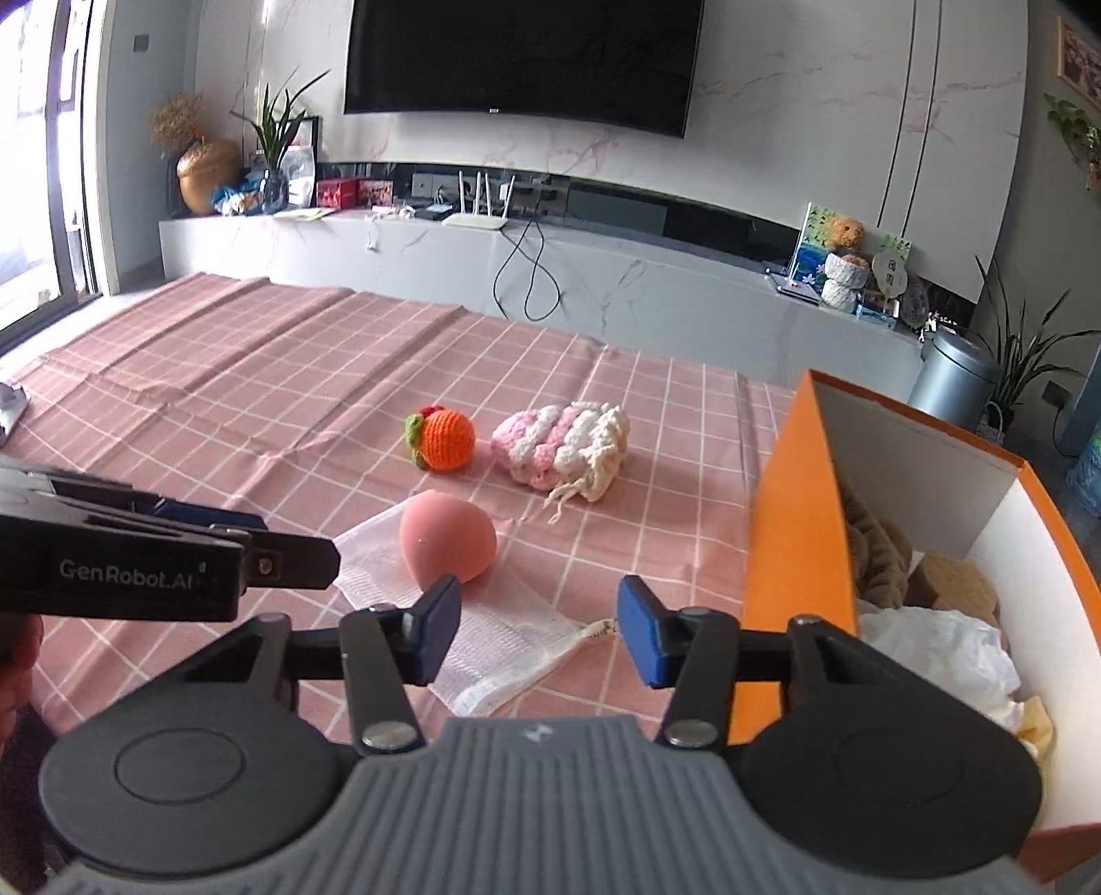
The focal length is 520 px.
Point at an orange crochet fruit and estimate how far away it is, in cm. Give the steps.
Position in the image: (441, 439)
Edge pixels: (406, 438), (475, 438)
Apparent span = 475 - 406 = 69 px
True span ≈ 4.8 cm
Distance from the camera = focal length * true span / apparent span = 520 * 4.8 / 69 = 36.2 cm
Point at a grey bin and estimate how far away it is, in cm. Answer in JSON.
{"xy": [957, 380], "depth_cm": 106.6}
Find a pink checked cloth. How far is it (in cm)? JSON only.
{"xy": [258, 396], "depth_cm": 42.0}
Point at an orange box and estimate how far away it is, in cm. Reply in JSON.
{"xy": [965, 498], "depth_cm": 30.0}
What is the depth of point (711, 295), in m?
1.391
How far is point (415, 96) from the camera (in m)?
1.380
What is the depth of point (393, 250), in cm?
156.4
